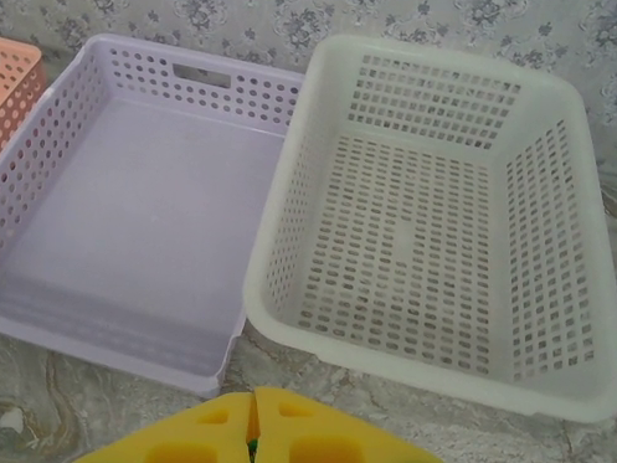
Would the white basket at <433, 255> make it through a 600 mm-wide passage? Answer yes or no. Yes
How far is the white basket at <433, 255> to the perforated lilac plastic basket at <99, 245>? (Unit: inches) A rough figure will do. 13 in
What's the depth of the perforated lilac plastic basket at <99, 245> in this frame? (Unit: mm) 479 mm
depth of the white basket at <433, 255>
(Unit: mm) 483 mm
